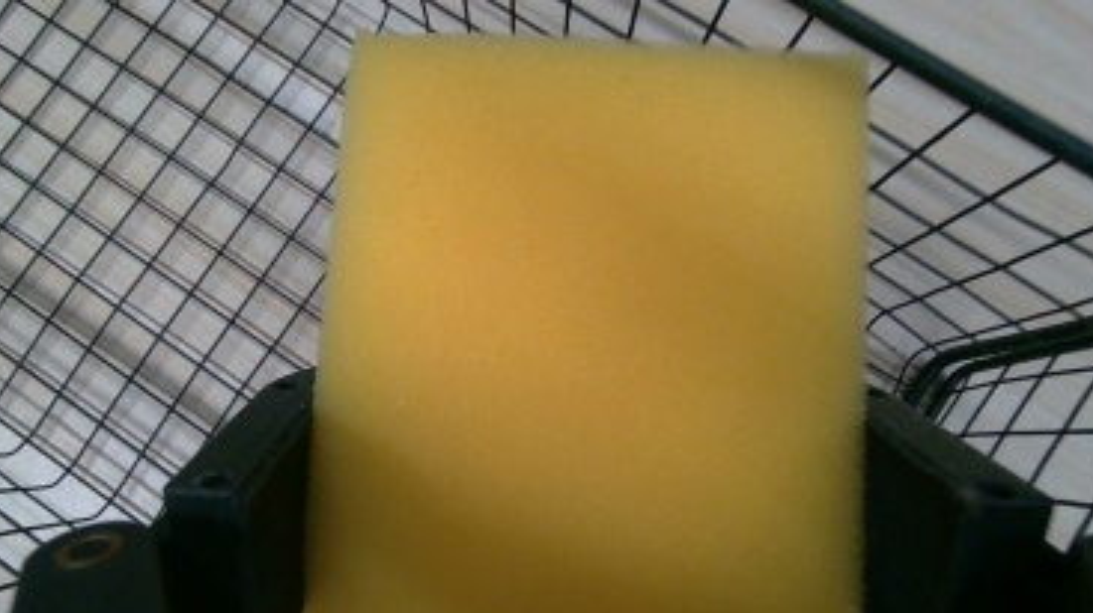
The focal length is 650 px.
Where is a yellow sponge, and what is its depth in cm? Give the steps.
Position in the image: (585, 557)
Opposite edges: (319, 375), (858, 384)
Span in pixels = sqrt((858 - 319)**2 + (384 - 375)**2) = 539 px
True span ~ 5.9 cm
Depth = focal length * true span / span in pixels = 650 * 5.9 / 539 = 7.1 cm
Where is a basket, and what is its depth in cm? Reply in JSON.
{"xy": [105, 135], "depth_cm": 16.8}
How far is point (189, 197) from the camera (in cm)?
16.6
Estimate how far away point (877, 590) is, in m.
0.071
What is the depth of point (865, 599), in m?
0.072
